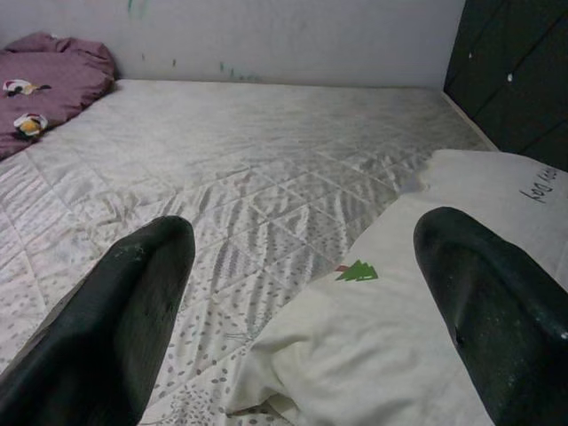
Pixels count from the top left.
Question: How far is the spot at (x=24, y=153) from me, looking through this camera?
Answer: Depth: 91.0 cm.

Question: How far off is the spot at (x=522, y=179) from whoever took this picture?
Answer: About 51.0 cm.

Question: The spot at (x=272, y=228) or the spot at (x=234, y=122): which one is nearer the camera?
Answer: Going with the spot at (x=272, y=228).

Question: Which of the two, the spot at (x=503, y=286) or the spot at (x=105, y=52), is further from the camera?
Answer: The spot at (x=105, y=52) is further.

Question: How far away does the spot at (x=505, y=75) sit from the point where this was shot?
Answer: Its depth is about 93.1 cm.

